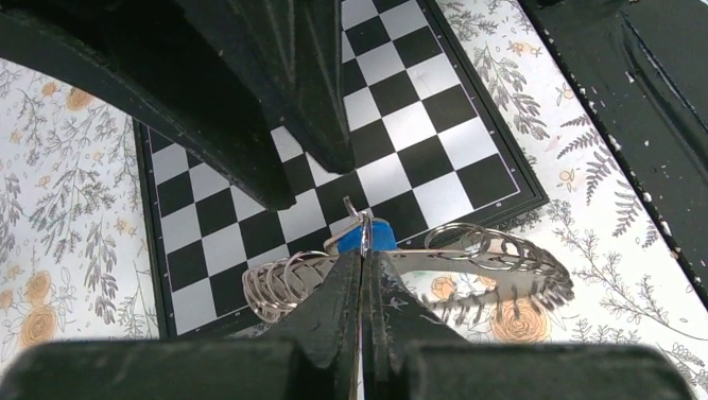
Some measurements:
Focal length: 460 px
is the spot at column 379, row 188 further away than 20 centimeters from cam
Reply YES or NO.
YES
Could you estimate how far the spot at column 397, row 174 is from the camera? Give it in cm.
35.8 centimeters
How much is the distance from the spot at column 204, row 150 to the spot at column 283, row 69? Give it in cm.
4.3 centimeters
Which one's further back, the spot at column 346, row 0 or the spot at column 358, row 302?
the spot at column 346, row 0
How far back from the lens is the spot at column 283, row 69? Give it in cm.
14.1 centimeters
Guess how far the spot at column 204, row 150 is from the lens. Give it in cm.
16.1 centimeters
